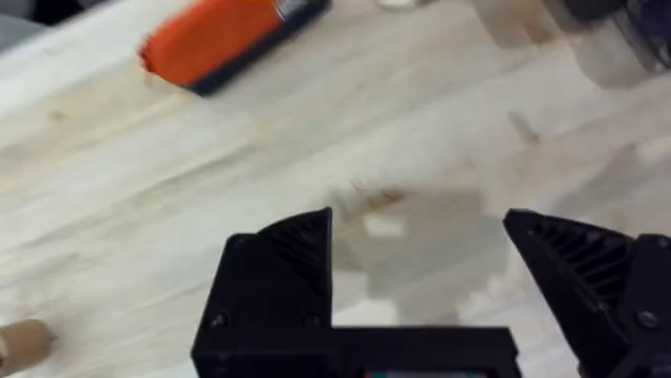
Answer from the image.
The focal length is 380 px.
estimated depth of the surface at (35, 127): 0.529 m.
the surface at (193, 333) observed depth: 0.459 m.
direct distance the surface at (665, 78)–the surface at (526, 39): 0.150 m.
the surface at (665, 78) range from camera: 0.419 m.
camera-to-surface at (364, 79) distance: 0.468 m.
